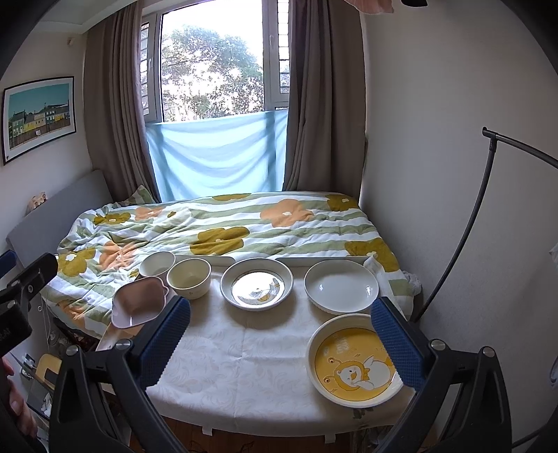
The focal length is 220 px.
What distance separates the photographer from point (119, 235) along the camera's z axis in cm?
97.9

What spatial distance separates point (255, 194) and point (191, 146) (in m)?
0.69

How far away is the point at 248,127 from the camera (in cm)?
144.2

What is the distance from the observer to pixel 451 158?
0.55 m

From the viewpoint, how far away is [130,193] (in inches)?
57.95

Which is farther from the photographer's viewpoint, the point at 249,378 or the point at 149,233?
the point at 149,233

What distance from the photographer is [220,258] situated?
1.828 ft

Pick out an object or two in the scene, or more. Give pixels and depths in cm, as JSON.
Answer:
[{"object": "table", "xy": [251, 352], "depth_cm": 35.9}]

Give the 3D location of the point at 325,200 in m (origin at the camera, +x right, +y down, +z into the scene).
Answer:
(0.282, -0.227, 1.291)

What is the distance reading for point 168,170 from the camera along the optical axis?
5.064 feet

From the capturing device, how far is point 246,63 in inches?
47.32

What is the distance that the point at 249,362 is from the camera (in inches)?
13.40

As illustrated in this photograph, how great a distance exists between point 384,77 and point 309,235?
1025 mm

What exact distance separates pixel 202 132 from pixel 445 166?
1.56 metres

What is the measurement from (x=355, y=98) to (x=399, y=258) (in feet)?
3.51

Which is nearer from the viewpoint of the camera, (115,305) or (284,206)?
(115,305)

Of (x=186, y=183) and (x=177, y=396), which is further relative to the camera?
(x=186, y=183)

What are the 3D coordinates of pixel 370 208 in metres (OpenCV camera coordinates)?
(0.611, -0.192, 1.337)
